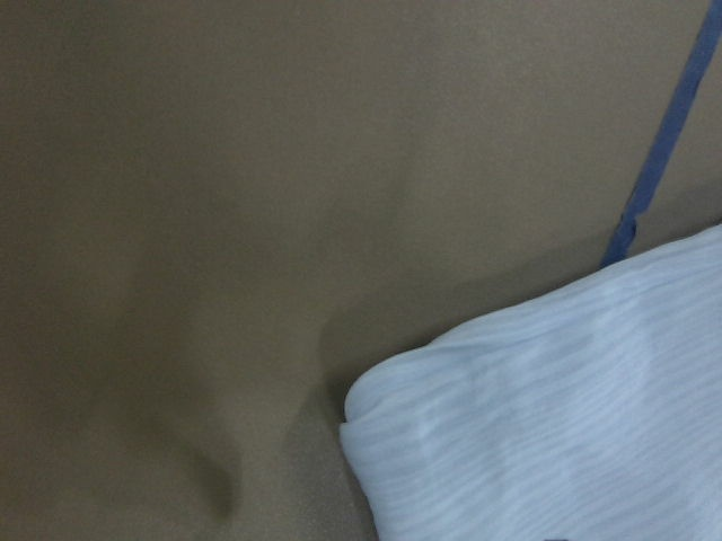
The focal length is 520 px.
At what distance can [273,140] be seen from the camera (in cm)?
14.5

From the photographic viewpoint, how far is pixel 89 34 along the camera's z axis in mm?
129

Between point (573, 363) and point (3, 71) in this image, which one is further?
point (573, 363)

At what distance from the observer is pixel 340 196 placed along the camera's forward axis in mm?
152

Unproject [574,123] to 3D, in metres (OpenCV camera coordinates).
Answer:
(0.071, -0.050, 0.174)

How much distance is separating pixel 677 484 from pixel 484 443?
0.309 ft

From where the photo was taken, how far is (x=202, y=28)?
13.7cm

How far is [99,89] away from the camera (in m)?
0.13

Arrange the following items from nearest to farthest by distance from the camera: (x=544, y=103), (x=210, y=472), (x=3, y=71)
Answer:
(x=3, y=71) < (x=210, y=472) < (x=544, y=103)

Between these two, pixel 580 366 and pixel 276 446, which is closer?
pixel 276 446

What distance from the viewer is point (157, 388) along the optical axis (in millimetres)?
140

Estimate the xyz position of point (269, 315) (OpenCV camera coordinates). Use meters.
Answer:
(-0.026, 0.012, 0.148)

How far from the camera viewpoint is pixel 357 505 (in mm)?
159

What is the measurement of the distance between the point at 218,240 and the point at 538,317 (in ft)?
0.33

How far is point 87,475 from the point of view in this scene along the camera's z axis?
0.14 m

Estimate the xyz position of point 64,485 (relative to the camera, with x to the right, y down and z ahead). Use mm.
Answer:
(-76, 54, 134)

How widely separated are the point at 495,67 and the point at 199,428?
0.455 ft

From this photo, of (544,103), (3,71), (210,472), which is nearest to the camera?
(3,71)

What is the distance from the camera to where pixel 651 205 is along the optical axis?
186mm

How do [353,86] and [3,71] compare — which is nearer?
[3,71]

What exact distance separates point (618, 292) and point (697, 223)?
4.6cm

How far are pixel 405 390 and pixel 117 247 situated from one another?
0.281 ft

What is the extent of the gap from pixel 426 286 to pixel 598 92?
0.291 feet
